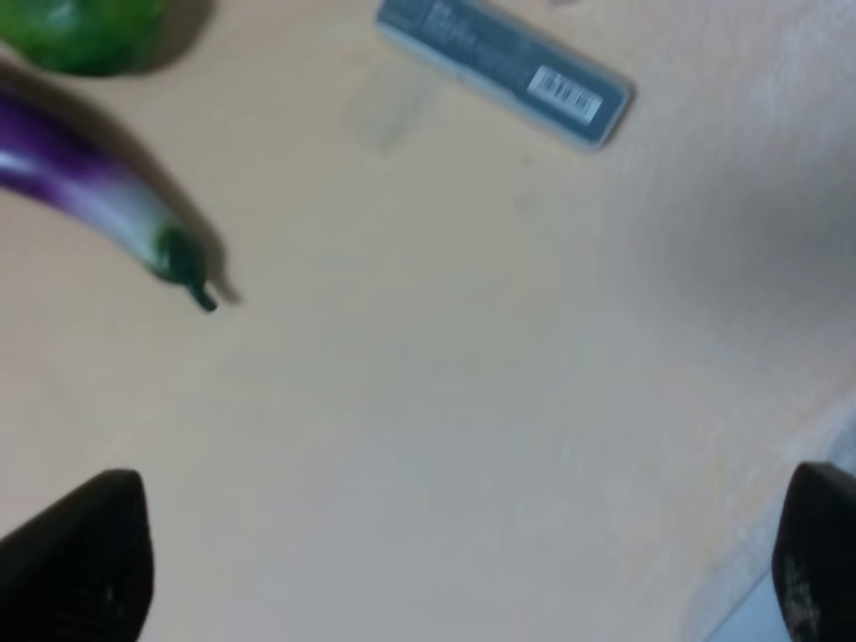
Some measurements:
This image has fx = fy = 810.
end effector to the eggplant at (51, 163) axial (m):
0.270
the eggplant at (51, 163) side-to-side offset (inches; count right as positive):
-6.9
